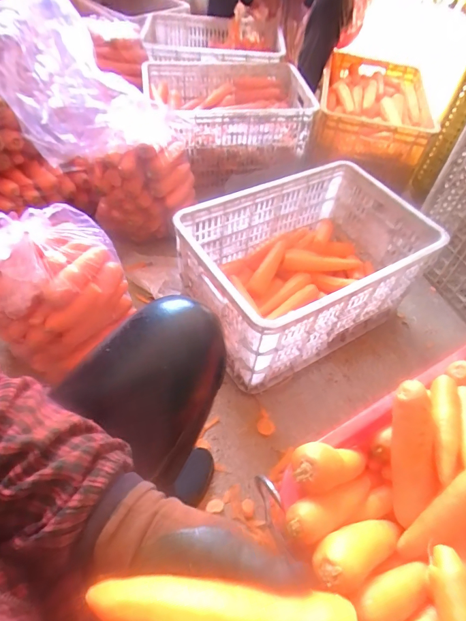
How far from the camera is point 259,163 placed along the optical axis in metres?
1.313

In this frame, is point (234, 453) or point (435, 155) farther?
point (435, 155)

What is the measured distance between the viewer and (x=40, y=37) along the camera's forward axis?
893mm

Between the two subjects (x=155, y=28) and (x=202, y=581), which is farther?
(x=155, y=28)

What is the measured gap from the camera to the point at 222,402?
0.853 m

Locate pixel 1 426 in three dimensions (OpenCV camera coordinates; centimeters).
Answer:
(-18.5, 9.3, 30.8)

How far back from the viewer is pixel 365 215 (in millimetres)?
1026

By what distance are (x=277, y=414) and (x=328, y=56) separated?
136.6 centimetres

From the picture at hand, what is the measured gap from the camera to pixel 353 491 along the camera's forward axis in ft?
1.602

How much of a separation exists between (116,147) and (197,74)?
682mm

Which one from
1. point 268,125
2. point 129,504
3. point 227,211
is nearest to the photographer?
point 129,504

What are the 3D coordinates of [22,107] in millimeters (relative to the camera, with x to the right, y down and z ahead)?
(-471, -455, 861)

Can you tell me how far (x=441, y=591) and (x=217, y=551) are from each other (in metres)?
0.265

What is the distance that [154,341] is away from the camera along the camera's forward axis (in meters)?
0.445

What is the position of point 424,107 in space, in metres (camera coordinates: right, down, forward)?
(0.653, -0.690, 1.308)

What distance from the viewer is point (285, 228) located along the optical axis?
3.525 ft

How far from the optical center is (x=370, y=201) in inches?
39.41

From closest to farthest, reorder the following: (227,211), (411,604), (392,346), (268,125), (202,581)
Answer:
(202,581) < (411,604) < (227,211) < (392,346) < (268,125)

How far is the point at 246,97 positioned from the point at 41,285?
3.686ft

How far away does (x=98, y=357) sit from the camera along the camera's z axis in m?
0.437

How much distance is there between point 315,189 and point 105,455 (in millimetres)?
875

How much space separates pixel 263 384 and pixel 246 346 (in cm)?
16.8

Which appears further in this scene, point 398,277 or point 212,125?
point 212,125
